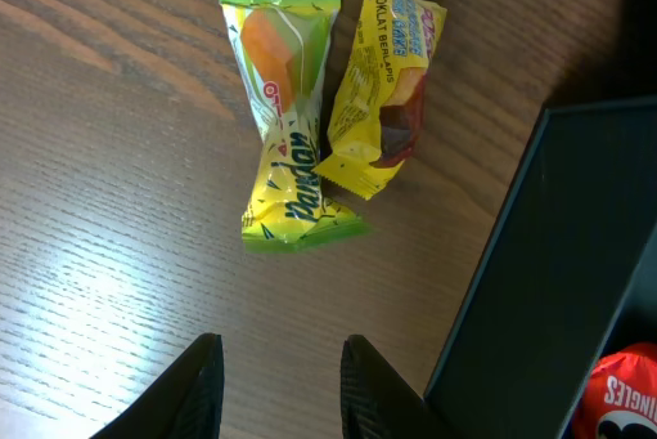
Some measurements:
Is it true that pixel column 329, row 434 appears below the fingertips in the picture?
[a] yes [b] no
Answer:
a
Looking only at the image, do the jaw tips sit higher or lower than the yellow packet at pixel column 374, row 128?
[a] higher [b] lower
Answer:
b
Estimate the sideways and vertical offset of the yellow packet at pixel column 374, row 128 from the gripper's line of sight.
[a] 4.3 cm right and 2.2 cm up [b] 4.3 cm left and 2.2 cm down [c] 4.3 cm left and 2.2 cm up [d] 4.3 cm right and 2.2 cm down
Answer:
a
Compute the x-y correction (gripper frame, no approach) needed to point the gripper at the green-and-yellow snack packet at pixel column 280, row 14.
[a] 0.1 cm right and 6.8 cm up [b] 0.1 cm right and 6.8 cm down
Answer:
a
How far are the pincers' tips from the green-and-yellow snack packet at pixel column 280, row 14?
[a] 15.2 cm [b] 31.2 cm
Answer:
a
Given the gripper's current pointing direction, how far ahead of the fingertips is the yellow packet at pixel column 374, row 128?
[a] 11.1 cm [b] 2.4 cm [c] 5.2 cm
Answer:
a
